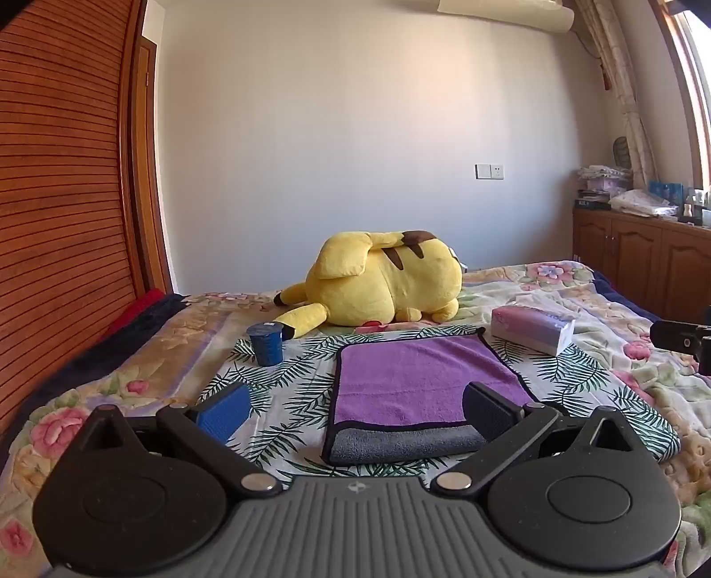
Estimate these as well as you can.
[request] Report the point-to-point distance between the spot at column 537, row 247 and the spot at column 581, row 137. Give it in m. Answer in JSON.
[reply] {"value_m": 0.82}
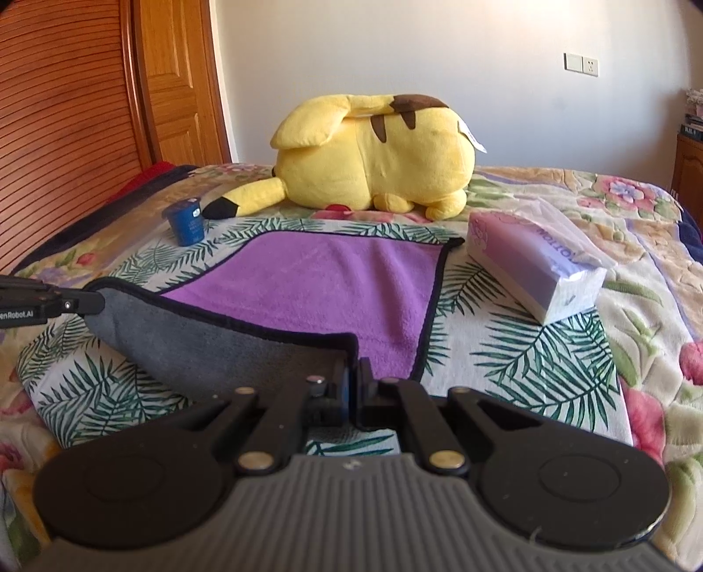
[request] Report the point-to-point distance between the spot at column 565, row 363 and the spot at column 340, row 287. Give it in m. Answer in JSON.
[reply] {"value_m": 0.23}
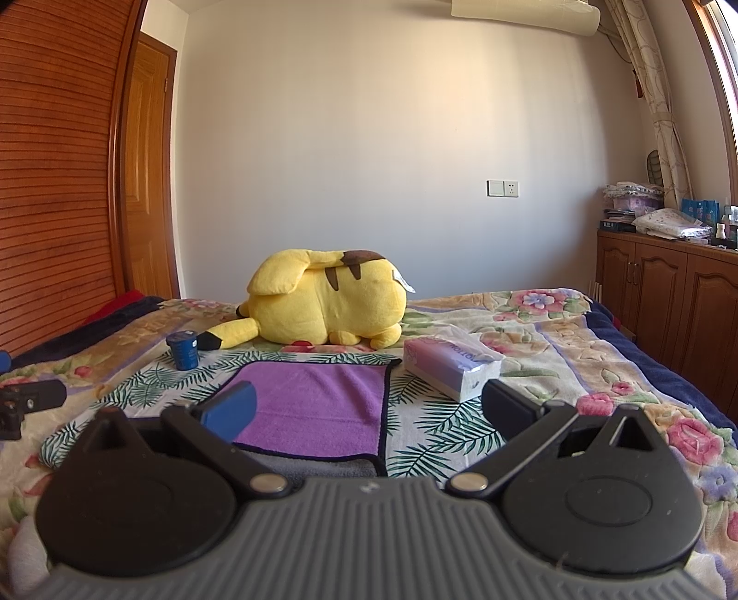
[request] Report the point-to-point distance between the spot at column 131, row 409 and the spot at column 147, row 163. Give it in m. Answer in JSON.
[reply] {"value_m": 1.70}
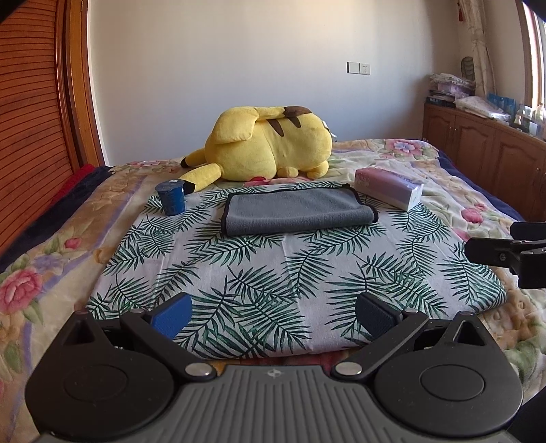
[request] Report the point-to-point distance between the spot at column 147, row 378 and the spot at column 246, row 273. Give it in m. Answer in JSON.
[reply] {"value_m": 0.31}
